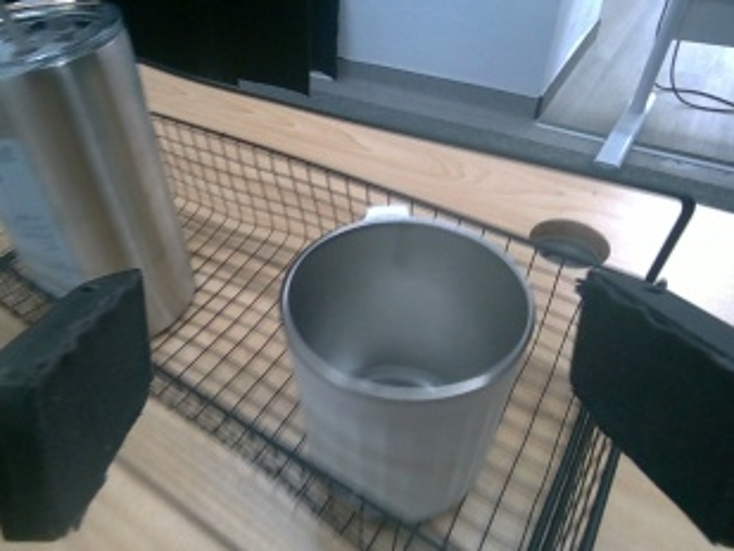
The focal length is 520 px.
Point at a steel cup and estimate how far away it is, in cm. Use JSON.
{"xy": [409, 357], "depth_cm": 25.5}
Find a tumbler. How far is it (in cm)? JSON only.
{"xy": [55, 134], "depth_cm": 21.1}
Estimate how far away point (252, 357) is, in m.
0.29
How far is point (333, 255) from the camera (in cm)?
21.2
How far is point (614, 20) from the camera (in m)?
2.29
